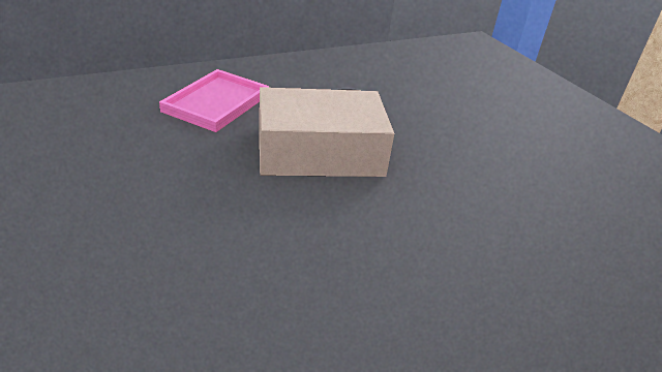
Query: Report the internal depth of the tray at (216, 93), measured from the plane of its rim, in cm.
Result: 0.8
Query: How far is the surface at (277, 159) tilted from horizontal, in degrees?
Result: 90
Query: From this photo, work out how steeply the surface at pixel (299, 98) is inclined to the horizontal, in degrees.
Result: 0
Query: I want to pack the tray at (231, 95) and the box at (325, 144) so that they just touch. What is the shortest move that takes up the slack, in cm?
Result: 3.3
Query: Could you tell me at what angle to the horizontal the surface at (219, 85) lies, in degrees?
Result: 0
